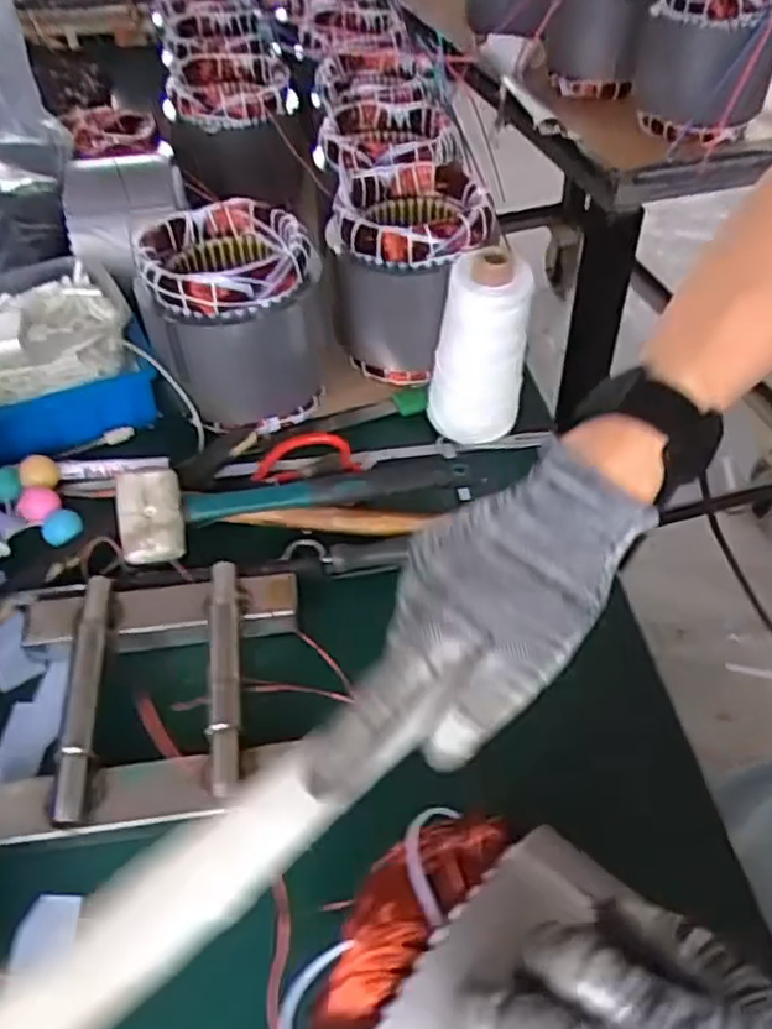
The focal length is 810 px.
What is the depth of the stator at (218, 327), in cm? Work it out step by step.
Edges: (230, 199), (230, 430)
Real size parallel to the image plane ~ 20.4 cm
Size in the image = 430 - 199 = 231 px
Distance = focal length * real size / size in the image = 810 * 20.4 / 231 = 71.5 cm
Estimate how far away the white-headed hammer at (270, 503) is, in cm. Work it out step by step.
Edges: (117, 531), (463, 480)
Real size parallel to the image plane ~ 27.6 cm
Size in the image = sqrt((463 - 117)**2 + (531 - 480)**2) = 350 px
Distance = focal length * real size / size in the image = 810 * 27.6 / 350 = 63.9 cm
